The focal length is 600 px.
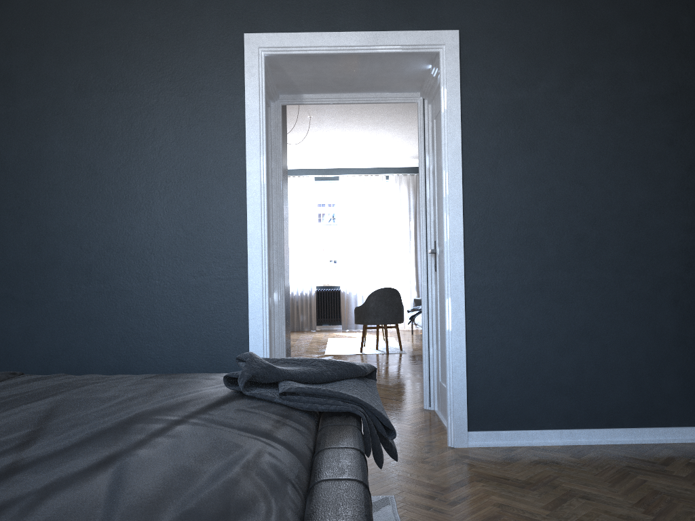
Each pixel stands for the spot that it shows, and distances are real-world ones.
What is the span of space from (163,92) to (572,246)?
2.40 metres

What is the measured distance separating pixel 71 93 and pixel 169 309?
1300 millimetres

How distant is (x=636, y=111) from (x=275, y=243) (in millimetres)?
2381

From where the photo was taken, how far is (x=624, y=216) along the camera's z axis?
3.31 metres

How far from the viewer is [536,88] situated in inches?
131

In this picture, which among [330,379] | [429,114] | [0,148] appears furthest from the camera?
[429,114]

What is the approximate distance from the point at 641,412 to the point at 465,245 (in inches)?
52.3

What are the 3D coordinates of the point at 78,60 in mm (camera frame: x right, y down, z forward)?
(-1477, -1153, 3302)

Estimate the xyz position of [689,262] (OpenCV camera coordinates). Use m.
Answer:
(1.88, -0.04, 3.31)

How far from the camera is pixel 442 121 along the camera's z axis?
130 inches

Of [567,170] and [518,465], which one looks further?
[567,170]

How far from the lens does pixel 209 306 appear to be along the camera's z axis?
3.29 metres

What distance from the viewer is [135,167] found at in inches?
130

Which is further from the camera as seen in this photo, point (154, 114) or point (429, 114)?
point (429, 114)

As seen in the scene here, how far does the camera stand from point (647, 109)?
3322 millimetres

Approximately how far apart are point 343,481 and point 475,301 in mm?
2334

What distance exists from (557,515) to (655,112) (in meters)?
2.26

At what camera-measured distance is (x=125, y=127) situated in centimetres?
330

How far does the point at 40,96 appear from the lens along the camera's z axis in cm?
330

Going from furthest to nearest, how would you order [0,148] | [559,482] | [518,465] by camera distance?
[0,148] → [518,465] → [559,482]

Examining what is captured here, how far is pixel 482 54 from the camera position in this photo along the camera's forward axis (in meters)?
3.32

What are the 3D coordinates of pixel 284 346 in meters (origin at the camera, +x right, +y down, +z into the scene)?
(-0.45, 0.54, 4.24)

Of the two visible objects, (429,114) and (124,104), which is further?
(429,114)
